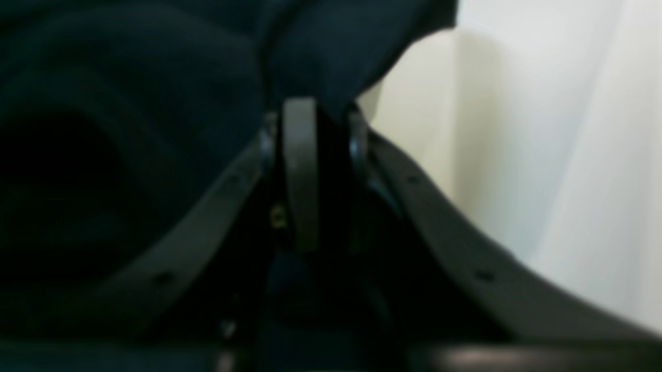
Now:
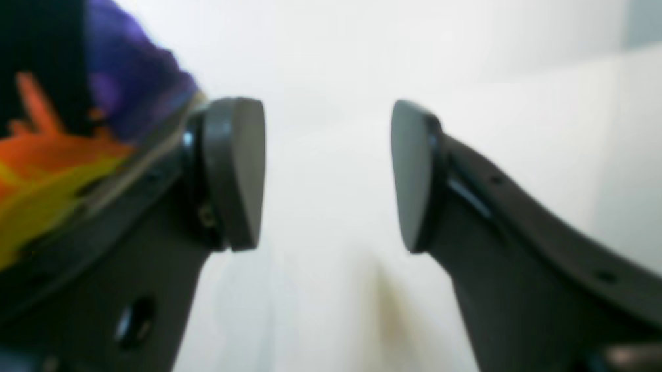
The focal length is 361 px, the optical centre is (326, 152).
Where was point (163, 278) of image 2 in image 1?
on the gripper
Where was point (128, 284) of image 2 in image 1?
on the gripper
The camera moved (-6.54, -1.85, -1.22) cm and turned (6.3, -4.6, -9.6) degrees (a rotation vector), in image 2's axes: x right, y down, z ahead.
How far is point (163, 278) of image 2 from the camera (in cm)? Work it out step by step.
Same point in image 1: it moves with the camera, so can't triangulate
Depth by eye ≈ 7.5 cm
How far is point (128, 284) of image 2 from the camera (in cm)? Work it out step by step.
Same point in image 1: it moves with the camera, so can't triangulate
Depth by eye ≈ 6.5 cm
